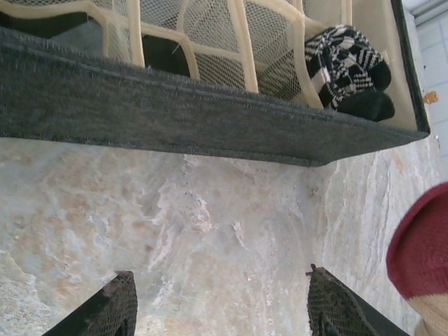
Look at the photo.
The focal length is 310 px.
How far do the arm's fingertips sit from the black-and-white sock at pixel (348, 60), in centimeters? Approximately 20.4 centimeters.
